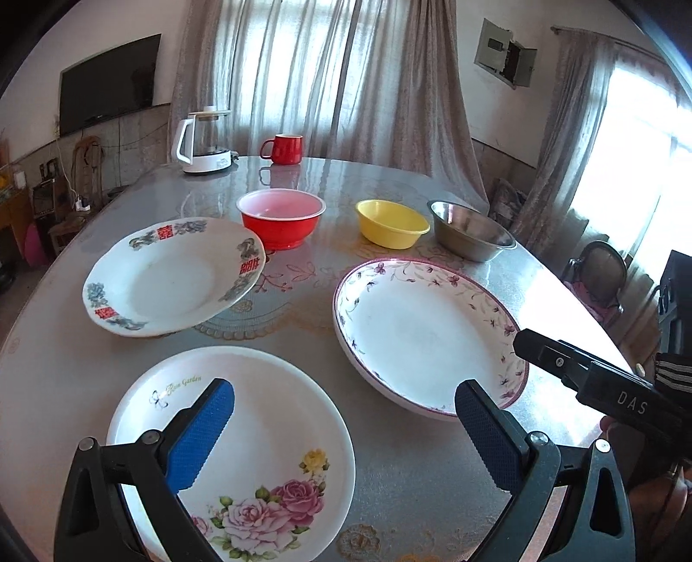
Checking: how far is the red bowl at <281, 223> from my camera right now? I'd say 28.3 cm.
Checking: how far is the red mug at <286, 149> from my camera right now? I'd say 64.4 cm.
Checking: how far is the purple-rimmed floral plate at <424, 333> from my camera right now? I'd say 25.3 cm.
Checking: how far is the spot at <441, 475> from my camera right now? I'd say 15.2 cm.
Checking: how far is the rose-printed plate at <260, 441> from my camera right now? I'd say 14.8 cm.
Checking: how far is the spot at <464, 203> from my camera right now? I'd say 72.0 cm.
